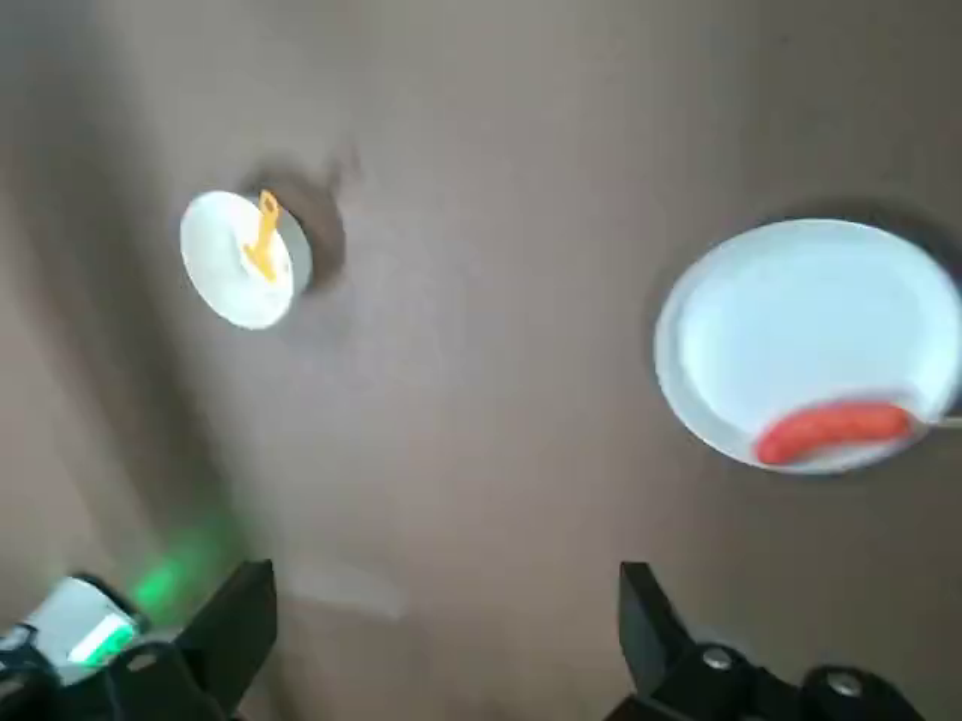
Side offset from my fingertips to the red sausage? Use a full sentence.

The sideways correction needed to align the end effector with the red sausage is 0.251 meters right.

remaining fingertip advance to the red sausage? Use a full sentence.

In the pointing direction, the distance still to close between the jaws and the red sausage is 0.232 meters.

